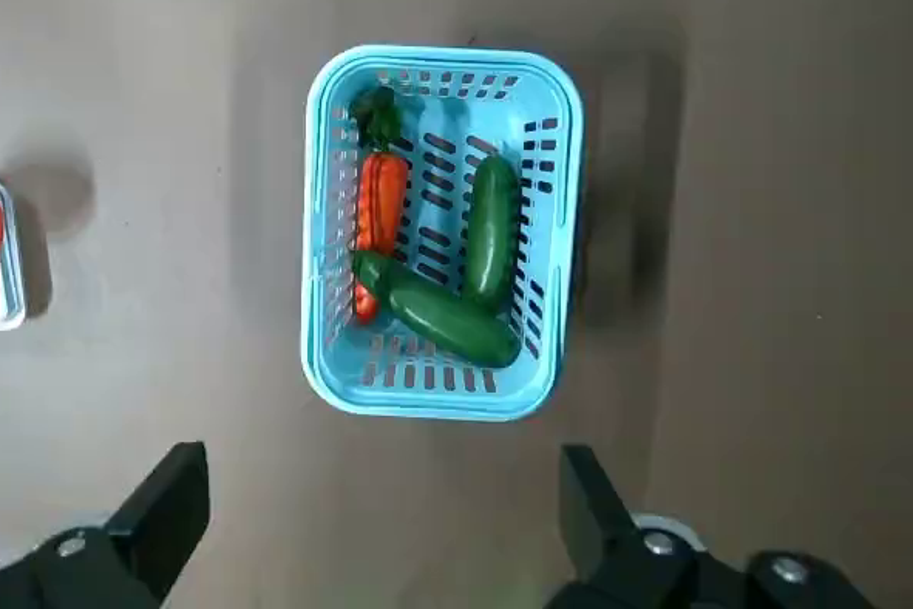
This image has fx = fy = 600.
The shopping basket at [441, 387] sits 333mm from the gripper's fingertips.
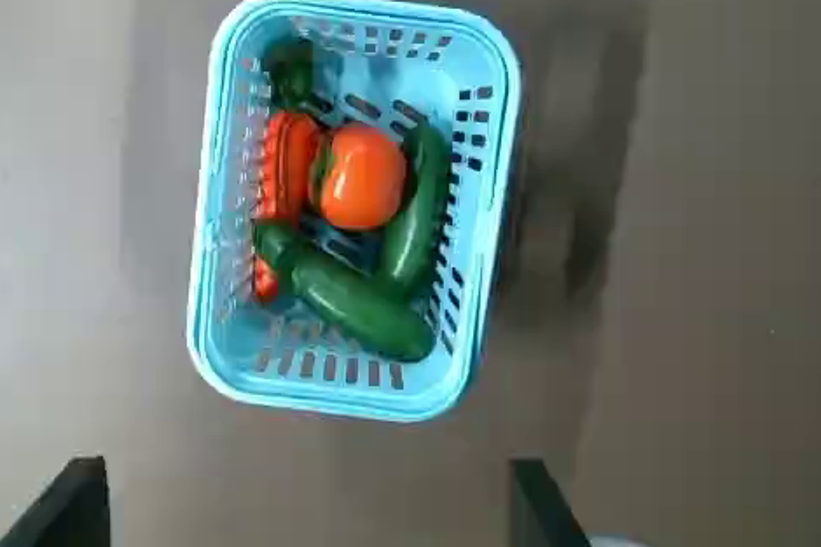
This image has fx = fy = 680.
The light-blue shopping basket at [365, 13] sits 333mm from the gripper's fingertips.
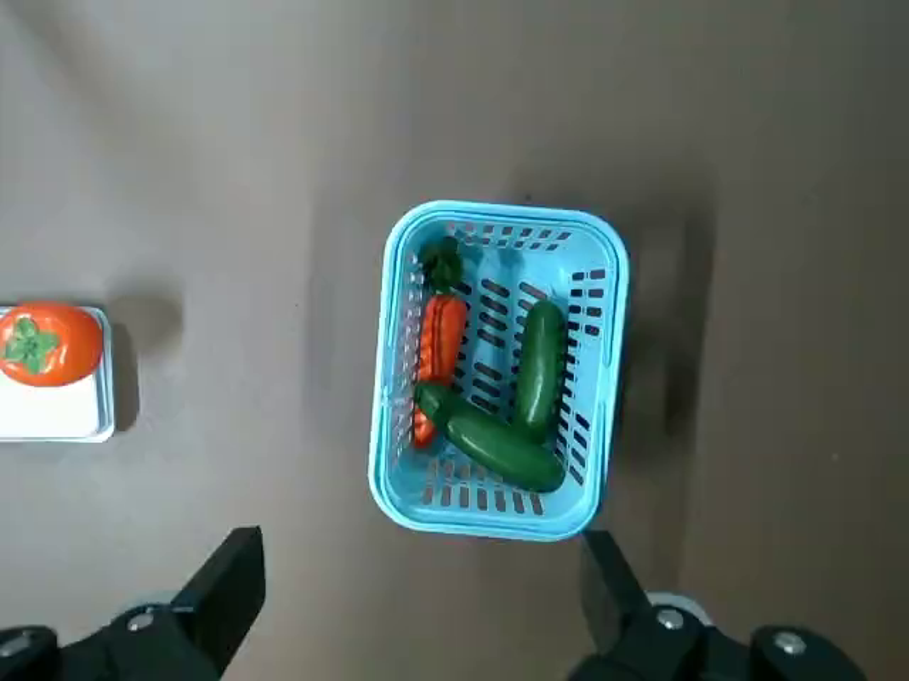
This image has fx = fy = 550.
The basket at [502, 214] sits 330mm from the gripper's fingertips.
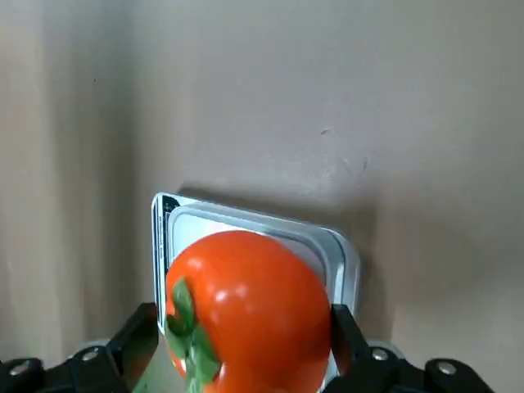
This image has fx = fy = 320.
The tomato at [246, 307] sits 38mm from the gripper's fingertips.
